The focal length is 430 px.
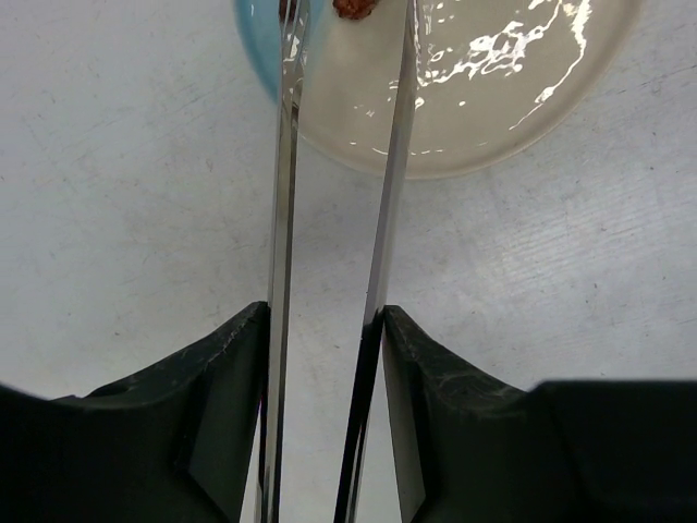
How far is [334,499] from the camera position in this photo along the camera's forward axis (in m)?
0.35

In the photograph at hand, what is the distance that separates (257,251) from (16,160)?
205mm

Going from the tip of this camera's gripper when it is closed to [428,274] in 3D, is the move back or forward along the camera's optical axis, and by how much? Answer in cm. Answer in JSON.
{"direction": "forward", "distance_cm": 12.3}

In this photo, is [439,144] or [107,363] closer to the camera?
[439,144]

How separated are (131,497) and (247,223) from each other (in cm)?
24.2

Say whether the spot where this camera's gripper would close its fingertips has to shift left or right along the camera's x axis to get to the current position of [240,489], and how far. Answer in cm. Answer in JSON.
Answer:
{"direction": "left", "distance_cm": 2.1}

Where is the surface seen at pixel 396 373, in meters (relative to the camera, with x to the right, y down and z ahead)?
(0.015, 0.028, 0.112)

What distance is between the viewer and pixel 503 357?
10.89 inches

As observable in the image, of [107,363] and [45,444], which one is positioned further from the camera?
[107,363]

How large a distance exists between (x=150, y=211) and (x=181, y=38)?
4.66 inches

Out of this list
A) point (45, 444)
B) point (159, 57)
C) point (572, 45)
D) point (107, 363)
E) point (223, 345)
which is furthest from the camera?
point (107, 363)

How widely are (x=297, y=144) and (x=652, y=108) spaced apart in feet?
0.64

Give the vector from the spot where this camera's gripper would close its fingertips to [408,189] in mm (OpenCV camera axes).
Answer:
(47, -63, 110)

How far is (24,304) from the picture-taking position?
36.9 cm

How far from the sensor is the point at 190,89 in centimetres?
27.4

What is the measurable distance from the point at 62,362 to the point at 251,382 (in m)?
0.34

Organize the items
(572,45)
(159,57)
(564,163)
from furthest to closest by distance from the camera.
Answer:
(159,57) → (564,163) → (572,45)

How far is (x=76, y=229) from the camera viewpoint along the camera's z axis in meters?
0.33

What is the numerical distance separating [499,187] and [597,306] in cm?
9.3

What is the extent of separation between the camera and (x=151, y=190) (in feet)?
1.00

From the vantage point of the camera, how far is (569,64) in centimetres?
21.3

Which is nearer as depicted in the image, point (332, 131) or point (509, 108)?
point (509, 108)

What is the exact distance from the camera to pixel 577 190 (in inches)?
9.31

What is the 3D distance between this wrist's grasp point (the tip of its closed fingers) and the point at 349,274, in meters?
0.14

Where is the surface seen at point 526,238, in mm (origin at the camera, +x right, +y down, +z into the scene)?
(110, -16, 251)

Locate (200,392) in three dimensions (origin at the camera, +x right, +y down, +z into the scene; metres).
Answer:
(-0.027, 0.024, 0.081)

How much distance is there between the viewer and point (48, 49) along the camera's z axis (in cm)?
29.0
